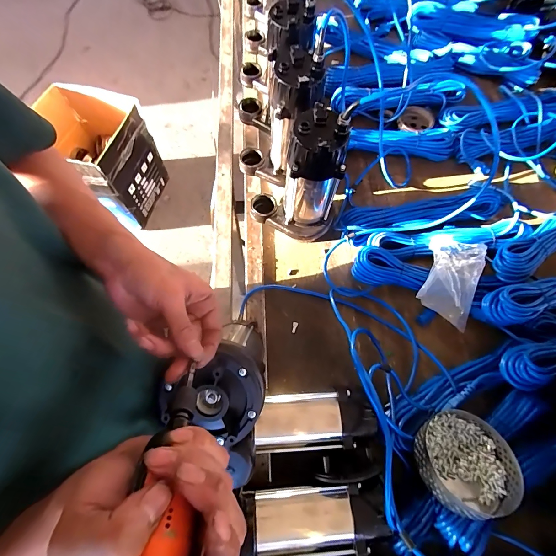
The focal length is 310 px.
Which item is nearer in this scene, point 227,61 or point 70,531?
point 70,531

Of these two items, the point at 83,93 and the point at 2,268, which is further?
the point at 83,93

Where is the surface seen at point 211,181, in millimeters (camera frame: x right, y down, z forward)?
(-379, -544, 1740)

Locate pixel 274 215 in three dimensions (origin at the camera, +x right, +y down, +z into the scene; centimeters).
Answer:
(-0.7, -12.9, 63.7)

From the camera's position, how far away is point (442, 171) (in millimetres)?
794

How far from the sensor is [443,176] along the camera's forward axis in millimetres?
791

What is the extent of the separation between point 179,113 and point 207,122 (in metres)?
0.183

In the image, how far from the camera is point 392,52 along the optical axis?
895mm

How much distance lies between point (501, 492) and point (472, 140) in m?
0.746

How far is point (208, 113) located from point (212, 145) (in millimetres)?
212

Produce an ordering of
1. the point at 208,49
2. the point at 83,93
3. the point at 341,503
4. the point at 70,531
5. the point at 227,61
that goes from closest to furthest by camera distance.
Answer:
the point at 70,531
the point at 341,503
the point at 227,61
the point at 83,93
the point at 208,49

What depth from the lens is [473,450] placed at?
48.3 centimetres

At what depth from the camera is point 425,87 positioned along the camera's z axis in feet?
2.729

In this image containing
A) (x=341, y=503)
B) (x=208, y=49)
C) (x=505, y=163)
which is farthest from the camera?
(x=208, y=49)

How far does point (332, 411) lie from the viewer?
474mm

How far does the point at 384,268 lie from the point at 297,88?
0.357 meters

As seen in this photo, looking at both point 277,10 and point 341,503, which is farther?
point 277,10

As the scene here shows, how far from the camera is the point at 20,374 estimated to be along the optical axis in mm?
224

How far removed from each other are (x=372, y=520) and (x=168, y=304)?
0.416m

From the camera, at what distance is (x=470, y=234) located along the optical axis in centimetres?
66.0

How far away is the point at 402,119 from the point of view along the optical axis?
0.837 meters

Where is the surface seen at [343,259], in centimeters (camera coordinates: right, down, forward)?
(14.4, -4.0, 67.5)

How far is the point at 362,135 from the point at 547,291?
51.0cm
